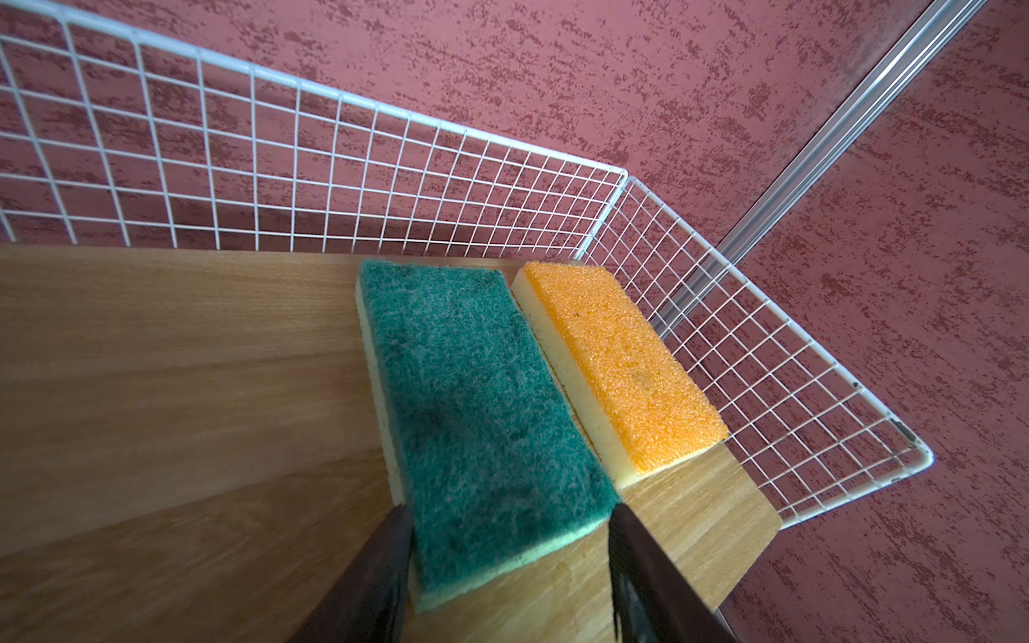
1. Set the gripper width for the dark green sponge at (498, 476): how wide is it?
About 68 mm.
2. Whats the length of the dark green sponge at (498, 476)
About 115 mm.
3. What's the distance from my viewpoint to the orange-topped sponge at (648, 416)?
About 161 mm.
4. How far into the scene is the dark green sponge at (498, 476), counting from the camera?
About 111 mm.
